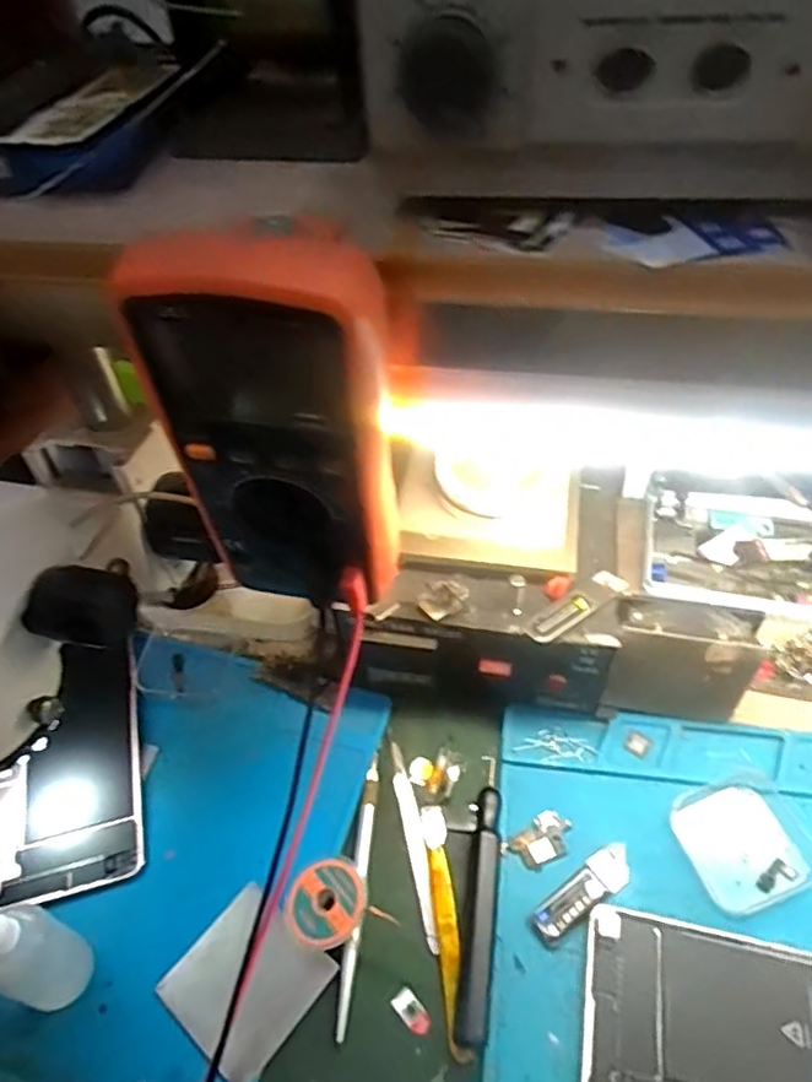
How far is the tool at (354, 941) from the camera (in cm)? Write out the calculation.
Opposite edges: (375, 755), (341, 1043)
Physical span across the line of sight ≈ 16.0 cm
Span in pixels = √((375 − 341)² + (1043 − 755)²) = 290 px
Focal length ≈ 690 px
Distance from the camera = focal length × physical span ÷ span in pixels = 690 × 16.0 ÷ 290 = 38.1 cm
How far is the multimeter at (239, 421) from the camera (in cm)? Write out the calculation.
Opposite edges: (254, 233), (254, 591)
Physical span across the line of sight ≈ 14.5 cm
Span in pixels = 591 − 233 = 358 px
Distance from the camera = focal length × physical span ÷ span in pixels = 690 × 14.5 ÷ 358 = 27.9 cm
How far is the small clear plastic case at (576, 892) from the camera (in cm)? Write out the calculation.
Opposite edges: (532, 929), (626, 851)
Physical span across the line of sight ≈ 6.6 cm
Span in pixels = √((626 − 532)² + (929 − 851)²) = 122 px
Distance from the camera = focal length × physical span ÷ span in pixels = 690 × 6.6 ÷ 122 = 37.3 cm
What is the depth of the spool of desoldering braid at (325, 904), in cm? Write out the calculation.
Opposite edges: (325, 859), (325, 950)
Physical span across the line of sight ≈ 4.9 cm
Span in pixels = 950 − 859 = 91 px
Distance from the camera = focal length × physical span ÷ span in pixels = 690 × 4.9 ÷ 91 = 37.2 cm
